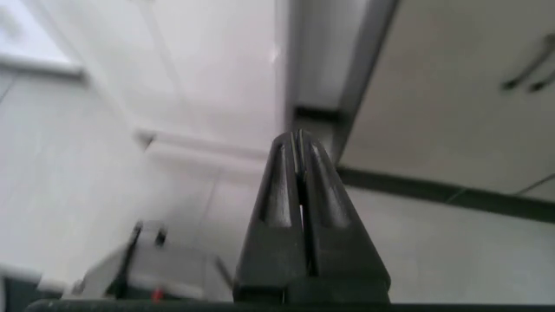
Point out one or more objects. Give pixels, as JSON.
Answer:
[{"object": "dark cabinet", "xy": [459, 95]}, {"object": "white cabinet", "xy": [217, 60]}]

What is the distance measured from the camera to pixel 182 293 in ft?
2.313
